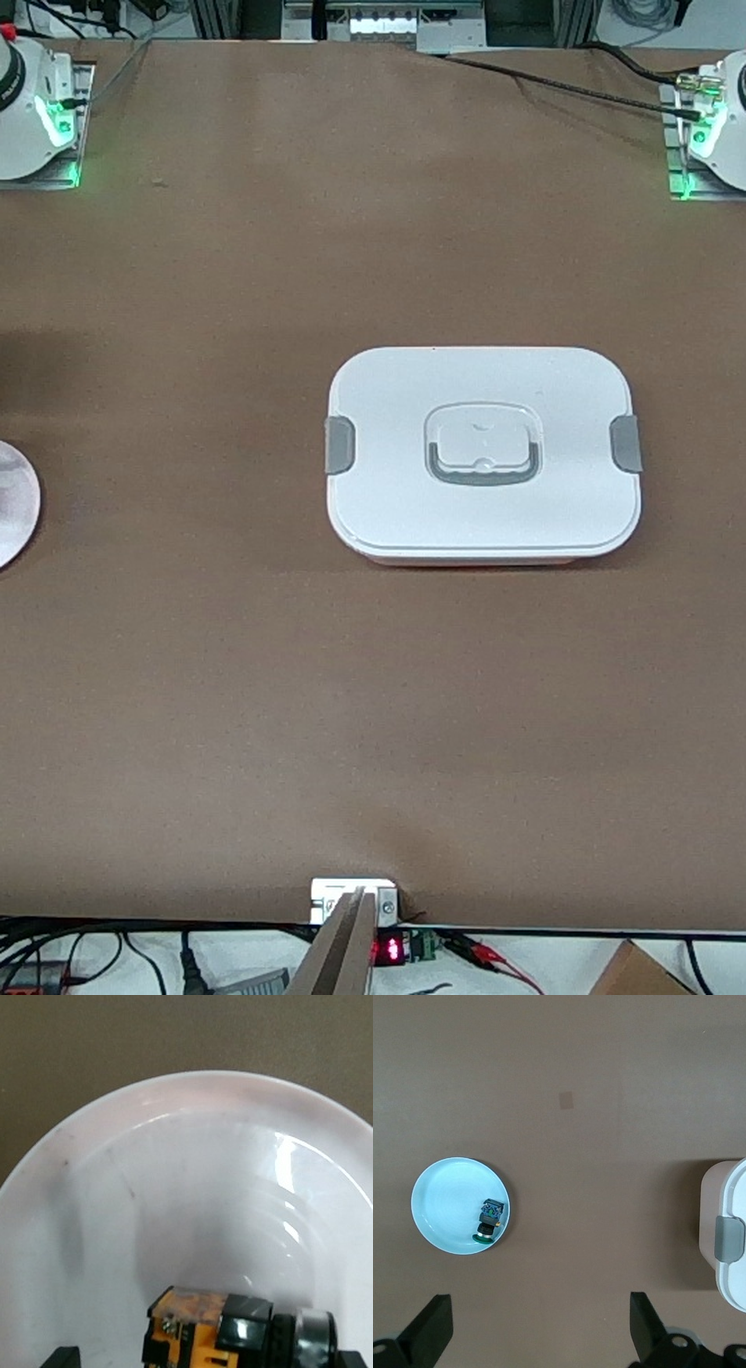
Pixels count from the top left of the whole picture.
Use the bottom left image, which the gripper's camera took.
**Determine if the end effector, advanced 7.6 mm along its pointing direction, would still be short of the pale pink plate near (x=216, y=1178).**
yes

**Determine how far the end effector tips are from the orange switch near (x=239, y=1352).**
roughly 26 mm

